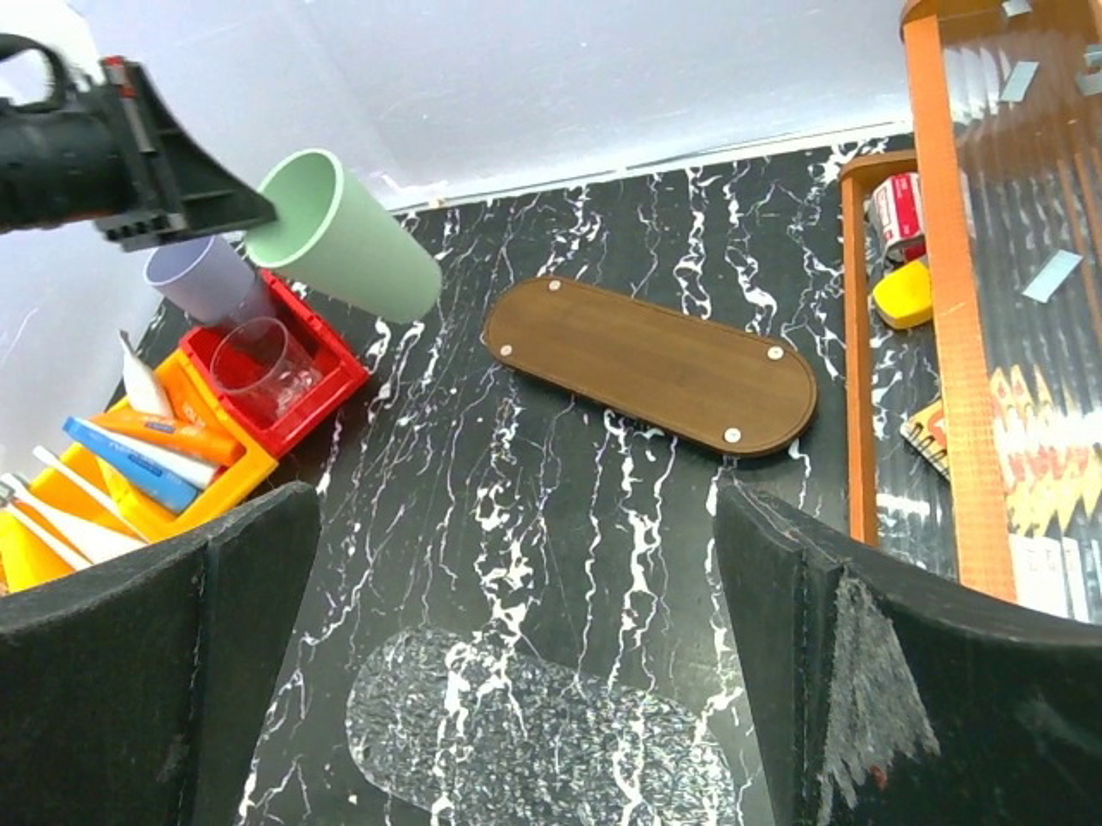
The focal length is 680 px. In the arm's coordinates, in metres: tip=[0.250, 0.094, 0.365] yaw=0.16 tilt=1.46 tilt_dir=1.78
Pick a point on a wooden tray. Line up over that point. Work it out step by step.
Wooden tray: pixel (729, 388)
Where the gripper would land: (738, 721)
Gap right in the picture ~ 0.033 m
Gap up in the picture ~ 0.228 m
Picture right, in the arm's axes = (cos(yaw), sin(yaw)) = (cos(0.16), sin(0.16)) = (0.987, 0.159)
Picture up, in the arm's axes = (-sin(yaw), cos(yaw)) = (-0.159, 0.987)
Move = gap right * picture right + gap up * picture up = 0.033 * (0.987, 0.159) + 0.228 * (-0.159, 0.987) = (-0.004, 0.230) m
Target = tip + move = (0.250, 0.094) + (-0.004, 0.230) = (0.246, 0.324) m
Distance to move = sqrt((-0.004)**2 + 0.230**2) = 0.230 m
Lined up before the move (within 0.02 m)? 0.230 >= 0.02, so no
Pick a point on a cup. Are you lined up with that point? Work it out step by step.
Cup: pixel (334, 241)
Where the gripper would land: (738, 721)
Gap right in the picture ~ -0.179 m
Gap up in the picture ~ 0.261 m
Picture right, in the arm's axes = (cos(yaw), sin(yaw)) = (cos(0.16), sin(0.16)) = (0.987, 0.159)
Picture up, in the arm's axes = (-sin(yaw), cos(yaw)) = (-0.159, 0.987)
Move = gap right * picture right + gap up * picture up = -0.179 * (0.987, 0.159) + 0.261 * (-0.159, 0.987) = (-0.218, 0.229) m
Target = tip + move = (0.250, 0.094) + (-0.218, 0.229) = (0.032, 0.323) m
Distance to move = sqrt((-0.218)**2 + 0.229**2) = 0.316 m
Lined up (within 0.02 m)? 0.316 >= 0.02, so no
